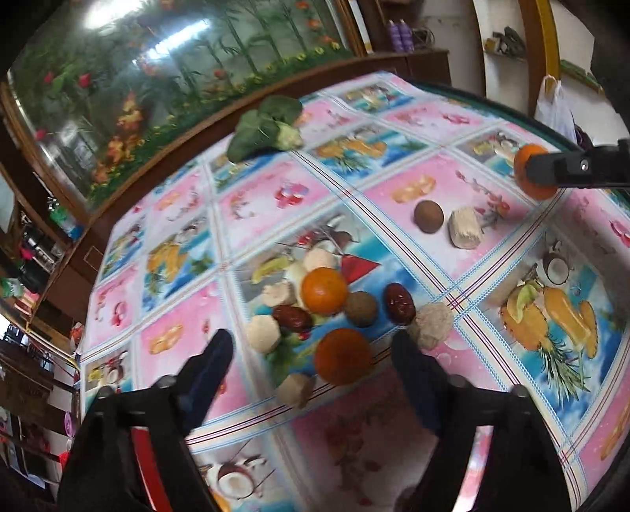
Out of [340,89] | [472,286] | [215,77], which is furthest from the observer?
[215,77]

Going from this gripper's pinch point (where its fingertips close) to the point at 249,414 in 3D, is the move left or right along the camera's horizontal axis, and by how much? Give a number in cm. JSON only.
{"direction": "left", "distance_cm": 4.4}

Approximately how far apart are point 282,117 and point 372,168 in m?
0.20

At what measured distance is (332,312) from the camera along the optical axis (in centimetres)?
15.7

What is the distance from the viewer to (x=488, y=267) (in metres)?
0.15

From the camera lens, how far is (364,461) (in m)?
0.10

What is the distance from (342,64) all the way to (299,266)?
130.8 cm

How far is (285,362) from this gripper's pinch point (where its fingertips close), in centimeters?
4.7

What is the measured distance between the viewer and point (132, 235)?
15.05 inches

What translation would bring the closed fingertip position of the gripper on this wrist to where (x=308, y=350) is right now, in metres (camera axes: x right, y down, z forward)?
(-0.003, 0.023, 0.029)

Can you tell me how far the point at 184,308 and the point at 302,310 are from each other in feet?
0.45

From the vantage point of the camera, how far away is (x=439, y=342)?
0.12 metres

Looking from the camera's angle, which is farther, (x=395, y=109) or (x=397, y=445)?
(x=395, y=109)

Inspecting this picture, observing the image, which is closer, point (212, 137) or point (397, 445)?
point (397, 445)

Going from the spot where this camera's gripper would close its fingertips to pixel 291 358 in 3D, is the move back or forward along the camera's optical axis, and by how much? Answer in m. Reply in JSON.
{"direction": "forward", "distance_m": 0.029}

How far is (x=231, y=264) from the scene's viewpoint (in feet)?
0.77

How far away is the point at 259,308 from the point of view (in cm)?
19.3

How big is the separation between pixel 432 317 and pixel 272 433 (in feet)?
0.41

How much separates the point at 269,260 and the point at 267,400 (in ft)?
0.40

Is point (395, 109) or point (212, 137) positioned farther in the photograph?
point (212, 137)

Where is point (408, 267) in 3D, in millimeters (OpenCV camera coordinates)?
(71, 1, 171)

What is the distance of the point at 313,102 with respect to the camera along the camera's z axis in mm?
414

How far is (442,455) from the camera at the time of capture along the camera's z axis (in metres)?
0.04

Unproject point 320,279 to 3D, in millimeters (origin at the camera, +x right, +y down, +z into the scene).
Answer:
(5, 9, 158)

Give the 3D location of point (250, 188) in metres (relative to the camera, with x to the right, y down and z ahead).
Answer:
(-0.085, -0.108, 0.314)

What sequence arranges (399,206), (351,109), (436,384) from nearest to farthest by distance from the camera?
(436,384)
(399,206)
(351,109)

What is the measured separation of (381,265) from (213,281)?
0.523 feet
